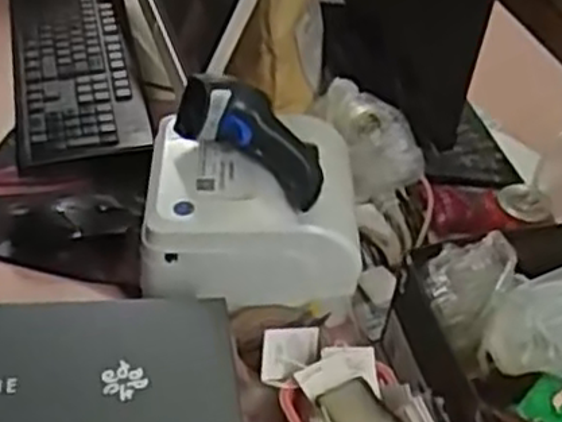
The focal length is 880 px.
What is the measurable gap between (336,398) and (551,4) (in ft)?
4.49

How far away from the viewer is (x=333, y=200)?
0.78m

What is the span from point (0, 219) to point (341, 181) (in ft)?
1.11

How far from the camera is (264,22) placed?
83.9 centimetres

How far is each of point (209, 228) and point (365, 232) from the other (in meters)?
0.23

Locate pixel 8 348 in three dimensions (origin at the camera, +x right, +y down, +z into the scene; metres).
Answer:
(-0.200, 0.101, 0.647)

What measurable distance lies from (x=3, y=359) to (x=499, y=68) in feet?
2.63

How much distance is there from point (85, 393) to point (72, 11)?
0.63 meters

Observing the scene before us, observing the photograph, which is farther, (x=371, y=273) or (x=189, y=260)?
(x=371, y=273)

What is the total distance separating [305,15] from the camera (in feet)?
2.99

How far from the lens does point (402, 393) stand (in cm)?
68.1

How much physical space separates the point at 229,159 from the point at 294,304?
0.14m

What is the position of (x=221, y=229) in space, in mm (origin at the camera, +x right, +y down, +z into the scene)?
(-50, 16, 746)

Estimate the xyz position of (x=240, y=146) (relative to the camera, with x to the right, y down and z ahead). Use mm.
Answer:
(-36, -57, 776)

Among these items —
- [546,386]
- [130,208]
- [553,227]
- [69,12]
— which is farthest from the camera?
[69,12]

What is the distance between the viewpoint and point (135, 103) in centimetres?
101.6

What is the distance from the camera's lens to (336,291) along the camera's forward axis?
30.88 inches

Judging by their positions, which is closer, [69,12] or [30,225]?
[30,225]

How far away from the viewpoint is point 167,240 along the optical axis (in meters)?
0.75

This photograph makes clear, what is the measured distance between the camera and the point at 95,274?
0.85 m

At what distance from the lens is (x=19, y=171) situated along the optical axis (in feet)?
3.08

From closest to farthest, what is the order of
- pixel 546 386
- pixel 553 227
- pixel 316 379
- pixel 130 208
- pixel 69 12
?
pixel 546 386
pixel 316 379
pixel 553 227
pixel 130 208
pixel 69 12

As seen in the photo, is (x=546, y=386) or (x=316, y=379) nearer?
(x=546, y=386)
